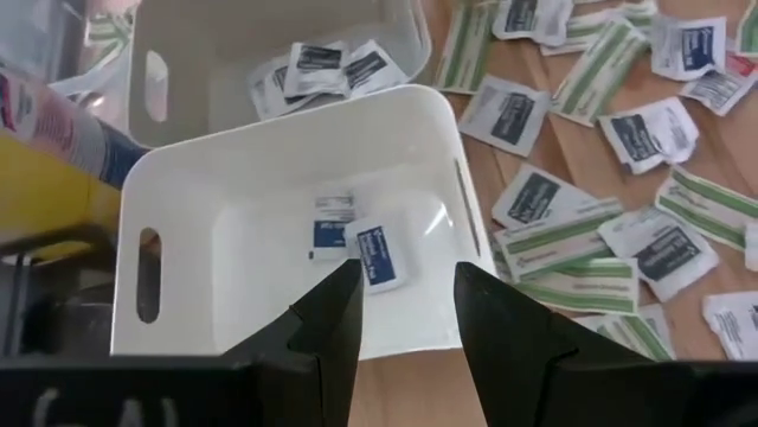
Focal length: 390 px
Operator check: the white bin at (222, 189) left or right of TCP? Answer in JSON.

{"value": "left"}

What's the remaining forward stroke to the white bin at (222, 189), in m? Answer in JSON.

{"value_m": 0.166}

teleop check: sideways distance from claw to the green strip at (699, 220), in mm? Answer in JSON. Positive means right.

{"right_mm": 185}

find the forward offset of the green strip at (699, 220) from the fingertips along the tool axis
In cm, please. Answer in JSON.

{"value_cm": 12.3}

